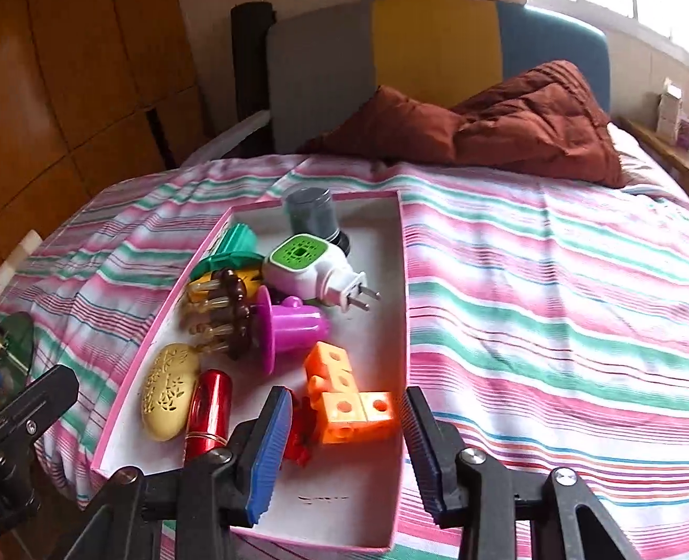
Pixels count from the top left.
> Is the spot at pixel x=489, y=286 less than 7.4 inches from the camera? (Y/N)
N
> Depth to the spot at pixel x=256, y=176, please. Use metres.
0.476 metres
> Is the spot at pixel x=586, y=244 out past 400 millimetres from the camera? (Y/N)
N
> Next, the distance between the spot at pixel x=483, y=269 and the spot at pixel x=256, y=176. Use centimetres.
36.9 centimetres
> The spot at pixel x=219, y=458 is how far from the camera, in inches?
2.7 inches
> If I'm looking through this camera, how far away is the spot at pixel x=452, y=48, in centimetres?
71.6 centimetres
